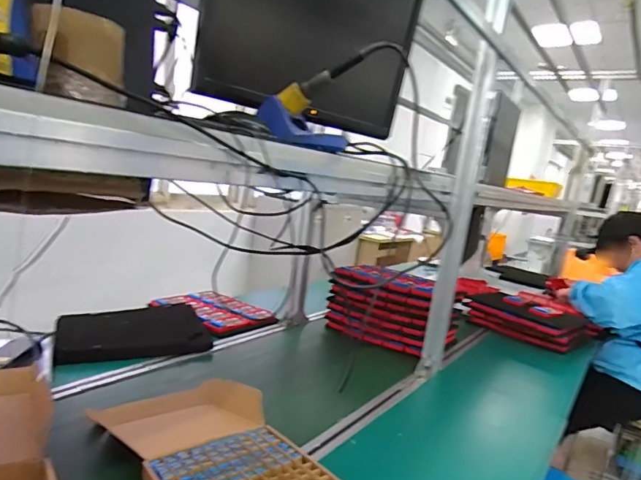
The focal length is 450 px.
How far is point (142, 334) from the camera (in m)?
1.101
